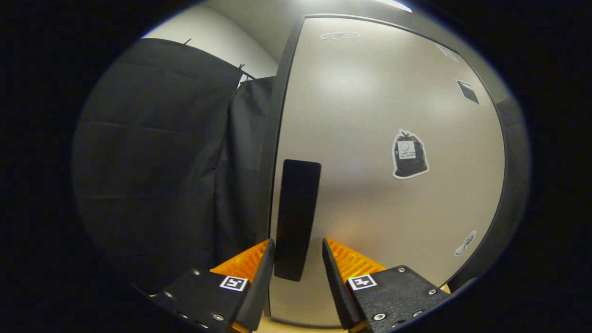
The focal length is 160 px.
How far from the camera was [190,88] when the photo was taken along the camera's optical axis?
16.38 inches

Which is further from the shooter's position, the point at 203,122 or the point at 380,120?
the point at 203,122

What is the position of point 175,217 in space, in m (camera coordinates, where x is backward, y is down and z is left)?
(-0.414, 0.214, 0.458)

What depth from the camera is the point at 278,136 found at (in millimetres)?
162

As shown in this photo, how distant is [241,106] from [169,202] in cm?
49.6

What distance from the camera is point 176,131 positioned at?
0.463 meters

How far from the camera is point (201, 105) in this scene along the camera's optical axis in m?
0.489

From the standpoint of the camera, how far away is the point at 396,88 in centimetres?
12.5

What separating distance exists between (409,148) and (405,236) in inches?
4.08

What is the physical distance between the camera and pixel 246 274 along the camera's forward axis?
0.245 ft

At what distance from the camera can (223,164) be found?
0.508 meters

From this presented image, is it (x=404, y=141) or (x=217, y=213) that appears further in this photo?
(x=217, y=213)

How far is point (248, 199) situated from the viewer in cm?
48.5

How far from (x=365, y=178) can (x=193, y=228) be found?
2.062 feet

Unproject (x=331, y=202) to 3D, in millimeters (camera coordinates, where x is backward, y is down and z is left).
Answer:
(-142, 40, -35)

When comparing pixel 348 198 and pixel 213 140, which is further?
pixel 213 140

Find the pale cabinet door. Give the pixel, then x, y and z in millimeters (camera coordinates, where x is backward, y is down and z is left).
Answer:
[374,163], at (-131, -4, -74)

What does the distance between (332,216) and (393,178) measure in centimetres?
7.3
